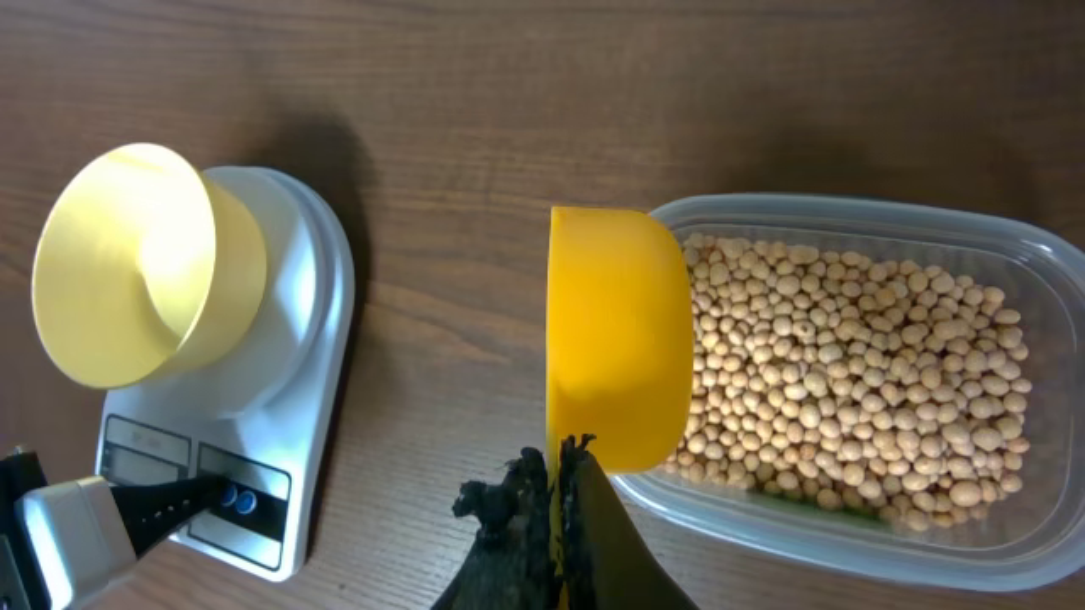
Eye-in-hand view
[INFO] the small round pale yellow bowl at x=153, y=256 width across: 11.7 centimeters
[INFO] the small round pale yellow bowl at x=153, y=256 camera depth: 31.0 centimeters
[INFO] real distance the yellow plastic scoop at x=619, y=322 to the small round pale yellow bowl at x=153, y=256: 30.4 centimeters
